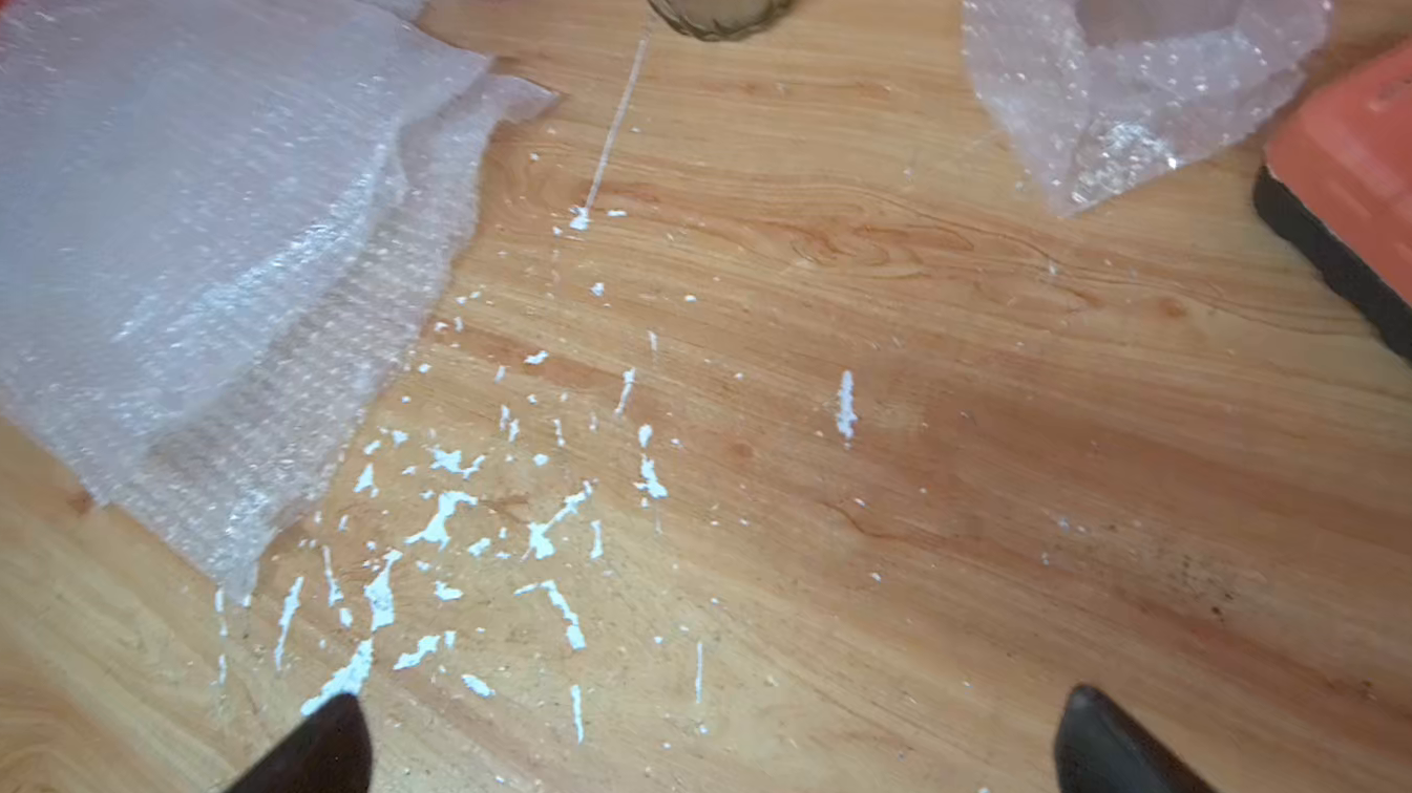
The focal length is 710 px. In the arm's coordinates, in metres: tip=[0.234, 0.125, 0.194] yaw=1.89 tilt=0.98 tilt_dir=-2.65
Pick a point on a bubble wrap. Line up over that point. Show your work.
Bubble wrap: pixel (1105, 103)
Where the gripper would land: (846, 733)
Offset right in the picture ~ 0.115 m
Offset up in the picture ~ 0.187 m
Picture right, in the arm's axes = (cos(yaw), sin(yaw)) = (cos(1.89), sin(1.89)) = (-0.314, 0.949)
Picture up, in the arm's axes = (-sin(yaw), cos(yaw)) = (-0.949, -0.314)
Move = offset right * picture right + offset up * picture up = 0.115 * (-0.314, 0.949) + 0.187 * (-0.949, -0.314) = (-0.214, 0.050) m
New position = tip + move = (0.234, 0.125) + (-0.214, 0.050) = (0.020, 0.175) m
Length of the move = sqrt((-0.214)**2 + 0.050**2) = 0.220 m
Lined up to begin with (within 0.02 m)? 0.220 >= 0.02, so no
